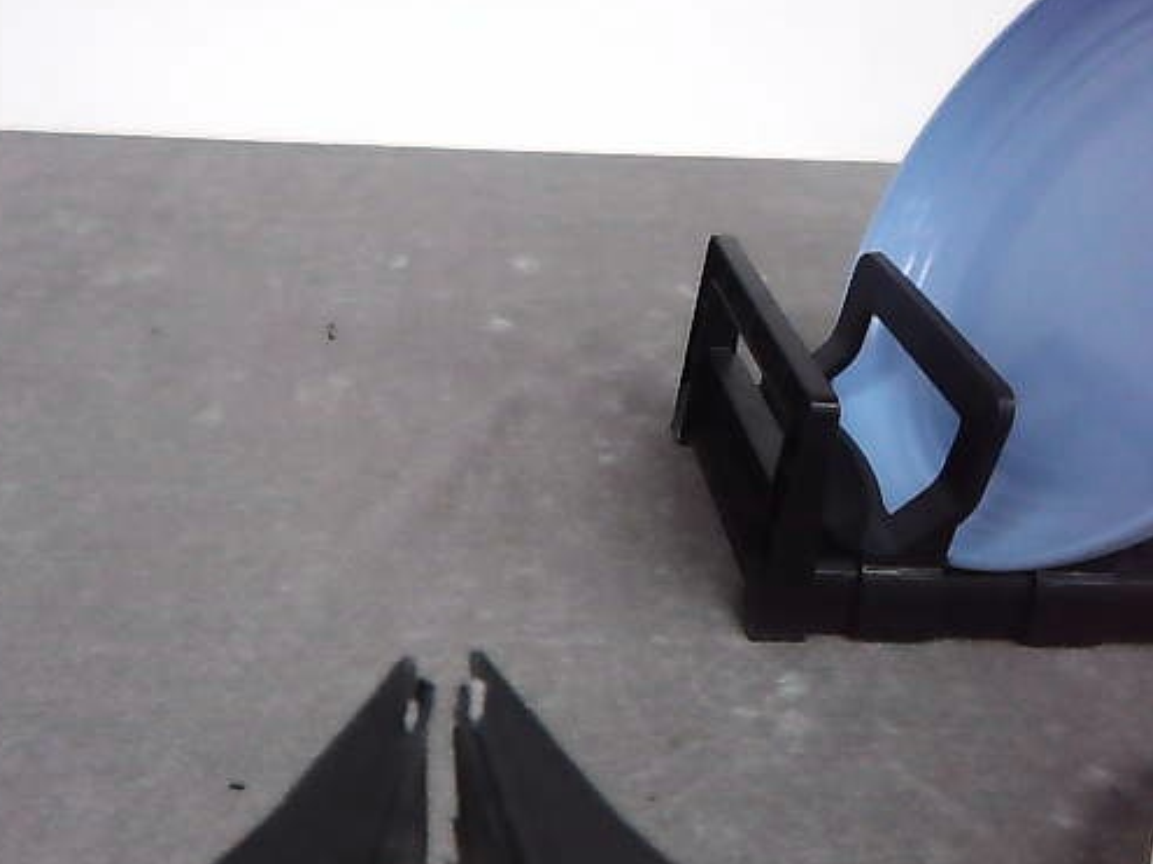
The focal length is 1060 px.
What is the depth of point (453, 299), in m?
0.508
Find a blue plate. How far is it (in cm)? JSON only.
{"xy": [1021, 203], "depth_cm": 36.7}
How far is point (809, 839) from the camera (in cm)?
25.2
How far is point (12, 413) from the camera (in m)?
0.403
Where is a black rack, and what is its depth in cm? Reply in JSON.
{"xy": [835, 564], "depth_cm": 30.8}
